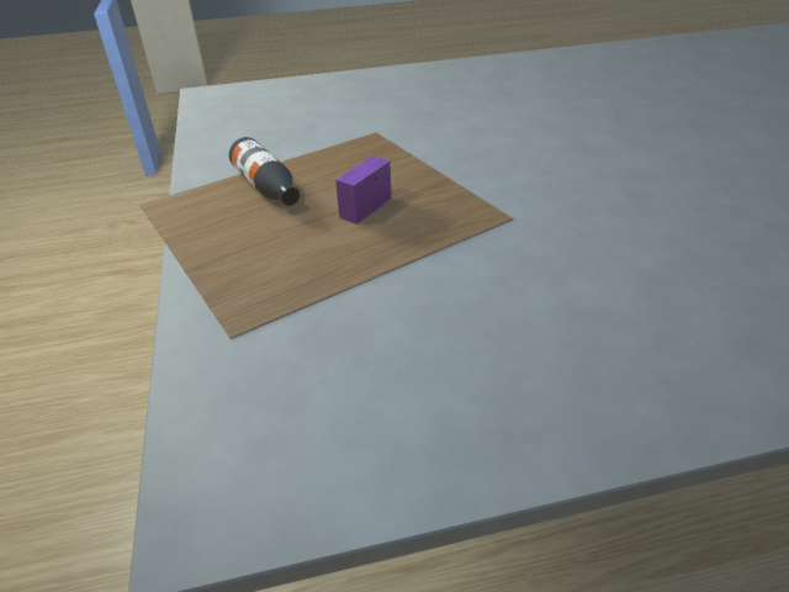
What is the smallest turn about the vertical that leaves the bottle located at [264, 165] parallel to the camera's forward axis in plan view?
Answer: 32 deg
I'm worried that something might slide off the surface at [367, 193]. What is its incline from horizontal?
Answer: 90 deg
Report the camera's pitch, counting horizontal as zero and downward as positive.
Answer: 39 deg
